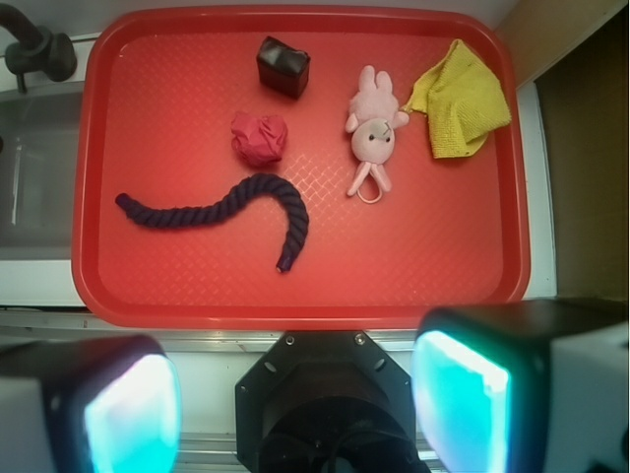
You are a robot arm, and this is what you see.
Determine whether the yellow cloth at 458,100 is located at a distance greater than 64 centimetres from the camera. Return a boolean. False
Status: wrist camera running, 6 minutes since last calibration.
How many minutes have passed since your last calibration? It has been 6 minutes since my last calibration.
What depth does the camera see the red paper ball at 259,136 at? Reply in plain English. In camera coordinates, the red paper ball at 259,136 has a depth of 25.0 centimetres.
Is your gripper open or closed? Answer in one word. Open
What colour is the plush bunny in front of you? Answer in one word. Pink
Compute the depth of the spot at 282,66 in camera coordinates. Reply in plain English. The photo places the spot at 282,66 at a depth of 25.4 centimetres.
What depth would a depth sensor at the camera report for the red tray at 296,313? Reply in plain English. The camera is separated from the red tray at 296,313 by 27.6 centimetres.
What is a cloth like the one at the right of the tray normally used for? Wiping and cleaning surfaces
